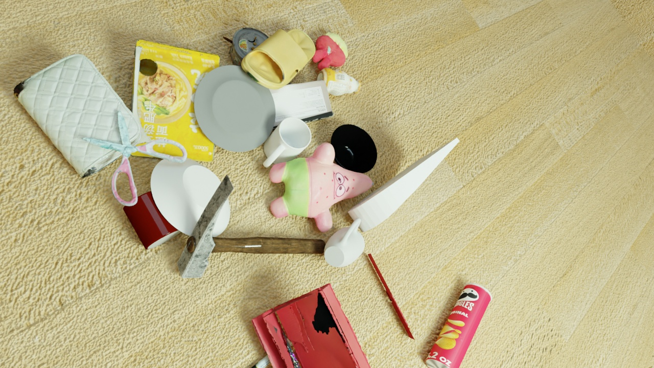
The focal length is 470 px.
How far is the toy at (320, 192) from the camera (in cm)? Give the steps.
Edges: (333, 148), (271, 213)
Physical size ≈ 19.4 cm
Size in the image = √((333 - 271)² + (213 - 148)²) = 90 px
Depth = focal length × physical size / size in the image = 470 × 19.4 / 90 = 101.3 cm
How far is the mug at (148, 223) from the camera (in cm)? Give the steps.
Edges: (137, 197), (168, 240)
Physical size ≈ 9.5 cm
Size in the image = √((168 - 137)² + (240 - 197)²) = 53 px
Depth = focal length × physical size / size in the image = 470 × 9.5 / 53 = 84.2 cm
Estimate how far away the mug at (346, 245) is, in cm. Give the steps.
Edges: (360, 219), (328, 264)
Physical size ≈ 11.4 cm
Size in the image = √((360 - 328)² + (264 - 219)²) = 55 px
Depth = focal length × physical size / size in the image = 470 × 11.4 / 55 = 97.4 cm
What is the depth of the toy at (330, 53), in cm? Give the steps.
Edges: (328, 32), (328, 67)
Physical size ≈ 8.9 cm
Size in the image = 67 - 32 = 35 px
Depth = focal length × physical size / size in the image = 470 × 8.9 / 35 = 119.5 cm
